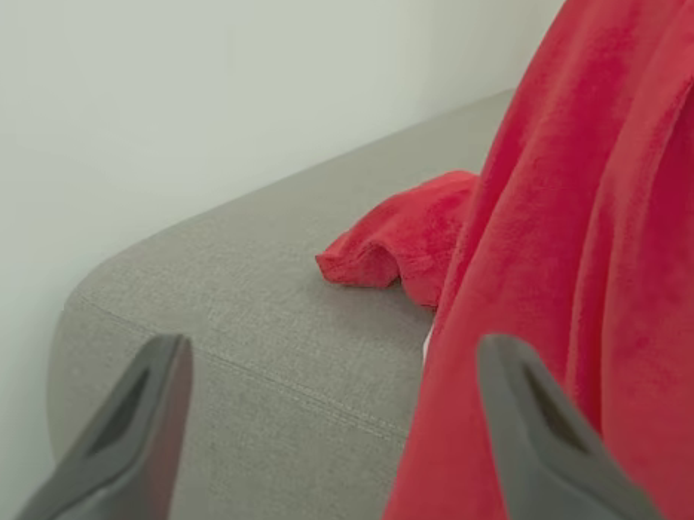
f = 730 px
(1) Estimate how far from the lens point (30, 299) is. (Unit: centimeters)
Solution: around 66.7 cm
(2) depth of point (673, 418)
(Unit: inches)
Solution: around 8.5 in
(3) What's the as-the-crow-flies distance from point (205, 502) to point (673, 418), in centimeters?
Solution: around 39.5 cm
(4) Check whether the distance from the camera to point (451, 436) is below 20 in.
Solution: yes
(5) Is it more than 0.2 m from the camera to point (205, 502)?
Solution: yes
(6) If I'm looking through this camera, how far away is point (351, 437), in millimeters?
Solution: around 457 mm
